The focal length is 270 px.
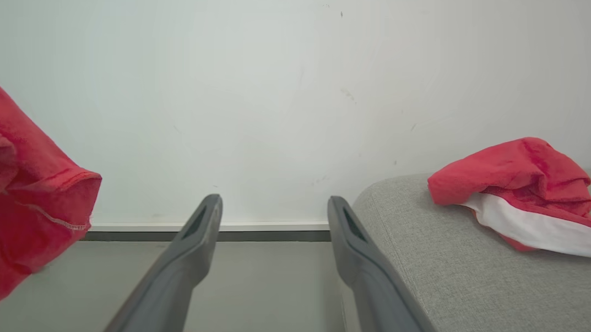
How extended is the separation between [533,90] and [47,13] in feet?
3.63

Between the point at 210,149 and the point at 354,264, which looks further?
the point at 210,149

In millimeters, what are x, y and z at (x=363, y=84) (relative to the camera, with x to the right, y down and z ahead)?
(151, -183, 628)

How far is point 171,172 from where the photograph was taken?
28.41 inches

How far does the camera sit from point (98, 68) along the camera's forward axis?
61.3cm

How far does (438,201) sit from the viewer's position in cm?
34.7

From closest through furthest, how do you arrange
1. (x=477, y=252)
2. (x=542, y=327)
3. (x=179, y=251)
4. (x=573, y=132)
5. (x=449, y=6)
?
(x=179, y=251) → (x=542, y=327) → (x=477, y=252) → (x=449, y=6) → (x=573, y=132)

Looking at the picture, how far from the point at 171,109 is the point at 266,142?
247 mm

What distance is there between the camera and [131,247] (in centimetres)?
79.9

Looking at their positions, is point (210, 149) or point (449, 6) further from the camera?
point (210, 149)

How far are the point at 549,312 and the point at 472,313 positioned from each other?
0.06 metres

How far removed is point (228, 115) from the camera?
658 millimetres

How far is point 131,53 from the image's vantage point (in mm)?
601

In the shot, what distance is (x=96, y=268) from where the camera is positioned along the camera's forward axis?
719 millimetres

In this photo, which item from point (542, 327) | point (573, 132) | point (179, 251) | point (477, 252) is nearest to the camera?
point (179, 251)

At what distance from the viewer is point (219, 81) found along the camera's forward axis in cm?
62.6

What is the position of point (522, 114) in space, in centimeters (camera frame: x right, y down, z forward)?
(52.8, -12.1, 65.1)

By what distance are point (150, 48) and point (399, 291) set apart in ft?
2.31

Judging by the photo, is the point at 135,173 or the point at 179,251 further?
the point at 135,173

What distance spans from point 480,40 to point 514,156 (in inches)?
16.10

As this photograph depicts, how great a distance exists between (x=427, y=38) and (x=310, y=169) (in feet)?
1.26

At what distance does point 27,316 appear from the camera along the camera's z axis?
1.866 feet

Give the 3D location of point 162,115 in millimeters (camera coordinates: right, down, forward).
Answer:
(-334, -126, 658)
